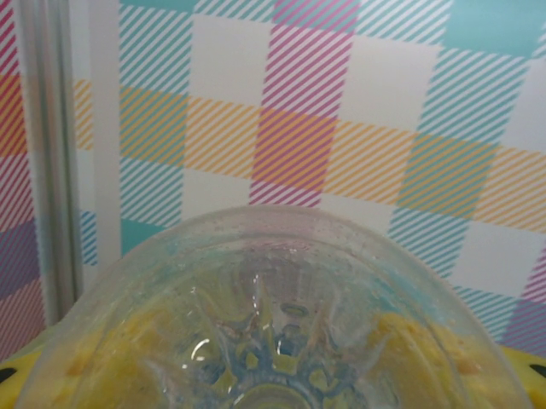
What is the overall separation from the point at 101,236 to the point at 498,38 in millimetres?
532

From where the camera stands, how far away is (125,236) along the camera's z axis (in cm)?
46.9

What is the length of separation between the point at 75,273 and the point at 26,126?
0.217 meters

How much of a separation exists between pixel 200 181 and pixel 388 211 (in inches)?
9.19

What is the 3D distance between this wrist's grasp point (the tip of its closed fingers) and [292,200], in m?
0.325

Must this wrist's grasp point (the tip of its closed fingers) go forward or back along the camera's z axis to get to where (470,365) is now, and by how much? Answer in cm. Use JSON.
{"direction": "back", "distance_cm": 2.4}

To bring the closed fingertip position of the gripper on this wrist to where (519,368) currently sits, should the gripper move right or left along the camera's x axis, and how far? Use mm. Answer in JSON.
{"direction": "right", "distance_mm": 46}

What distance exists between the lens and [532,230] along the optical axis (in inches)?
14.91

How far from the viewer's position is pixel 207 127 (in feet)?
1.316

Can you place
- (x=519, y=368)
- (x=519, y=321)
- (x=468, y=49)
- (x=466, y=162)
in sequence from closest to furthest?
(x=519, y=368) → (x=468, y=49) → (x=466, y=162) → (x=519, y=321)

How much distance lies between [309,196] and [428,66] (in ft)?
0.619

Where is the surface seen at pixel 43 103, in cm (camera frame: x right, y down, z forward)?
(-26.6, -12.1, 39.2)

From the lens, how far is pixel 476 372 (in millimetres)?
67

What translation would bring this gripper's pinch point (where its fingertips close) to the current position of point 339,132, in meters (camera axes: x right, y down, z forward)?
(0.081, -0.118, 0.287)

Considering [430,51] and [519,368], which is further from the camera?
[430,51]

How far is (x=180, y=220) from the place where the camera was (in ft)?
1.467

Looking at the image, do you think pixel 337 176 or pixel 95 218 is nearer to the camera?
pixel 337 176

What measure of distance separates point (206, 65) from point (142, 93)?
87mm

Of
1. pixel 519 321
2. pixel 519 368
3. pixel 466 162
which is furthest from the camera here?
pixel 519 321

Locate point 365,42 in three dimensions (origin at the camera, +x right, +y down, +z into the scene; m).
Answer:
(0.102, -0.171, 0.347)

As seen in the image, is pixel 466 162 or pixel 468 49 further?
pixel 466 162

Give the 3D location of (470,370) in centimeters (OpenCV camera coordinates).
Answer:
(4.2, 3.4, 6.9)

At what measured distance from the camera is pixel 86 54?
0.396 meters

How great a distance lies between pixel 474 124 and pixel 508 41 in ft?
0.269

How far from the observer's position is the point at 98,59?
39.6 cm

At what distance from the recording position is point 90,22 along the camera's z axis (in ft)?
1.260

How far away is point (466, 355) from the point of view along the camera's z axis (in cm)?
7.0
